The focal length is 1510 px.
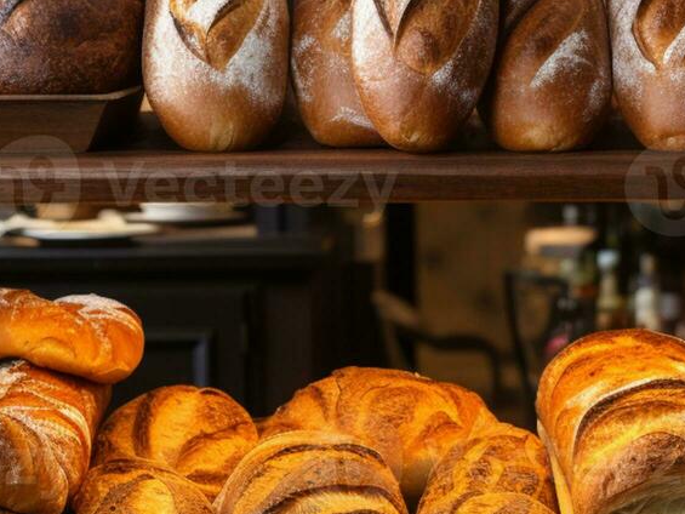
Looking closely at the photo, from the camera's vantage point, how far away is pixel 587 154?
4.10ft

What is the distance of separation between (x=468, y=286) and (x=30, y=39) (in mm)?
4225

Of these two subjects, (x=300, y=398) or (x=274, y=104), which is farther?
(x=300, y=398)

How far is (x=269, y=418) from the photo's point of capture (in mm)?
1626

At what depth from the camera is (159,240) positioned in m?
3.34

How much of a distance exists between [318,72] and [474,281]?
13.6 feet

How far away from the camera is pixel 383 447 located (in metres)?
1.51

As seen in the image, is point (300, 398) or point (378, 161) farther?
point (300, 398)

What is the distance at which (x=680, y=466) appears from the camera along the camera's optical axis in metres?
1.26

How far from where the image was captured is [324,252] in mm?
3320

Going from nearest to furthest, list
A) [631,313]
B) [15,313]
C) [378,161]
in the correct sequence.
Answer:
1. [378,161]
2. [15,313]
3. [631,313]

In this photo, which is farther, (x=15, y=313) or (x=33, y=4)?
(x=15, y=313)

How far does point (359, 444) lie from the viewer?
4.69ft

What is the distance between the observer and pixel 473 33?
49.1 inches

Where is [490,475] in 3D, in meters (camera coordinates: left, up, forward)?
(-0.14, -0.20, 1.38)

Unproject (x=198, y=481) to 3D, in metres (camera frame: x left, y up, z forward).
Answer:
(0.14, -0.22, 1.48)

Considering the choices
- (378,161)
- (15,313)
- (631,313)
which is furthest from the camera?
(631,313)

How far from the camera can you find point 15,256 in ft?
10.7

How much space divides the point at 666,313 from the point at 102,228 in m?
1.51

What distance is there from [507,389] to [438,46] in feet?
13.8

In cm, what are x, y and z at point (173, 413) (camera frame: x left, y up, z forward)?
(17, -16, 159)

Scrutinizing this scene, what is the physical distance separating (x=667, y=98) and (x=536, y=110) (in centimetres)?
11

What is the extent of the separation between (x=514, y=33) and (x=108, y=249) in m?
2.13
